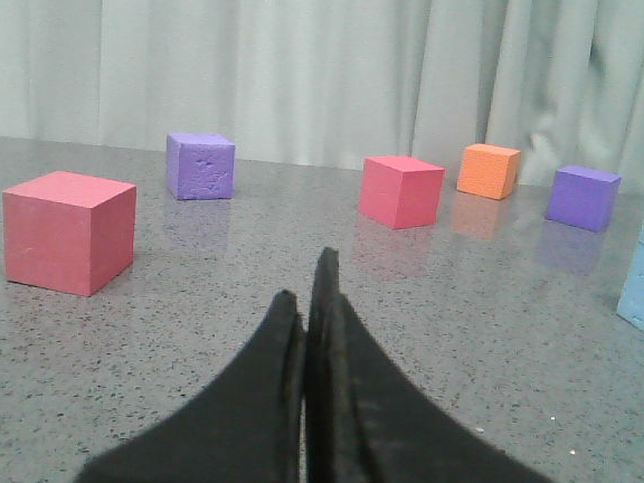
does the surface at (380, 357) sit further than 0.037m away from the lens
Yes

does the surface at (400, 408) sit further than 0.1m away from the lens
No

does the surface at (488, 47) sit further than 0.34m away from the lens
Yes

does the surface at (111, 17) sit further than 0.96m away from the lens
No

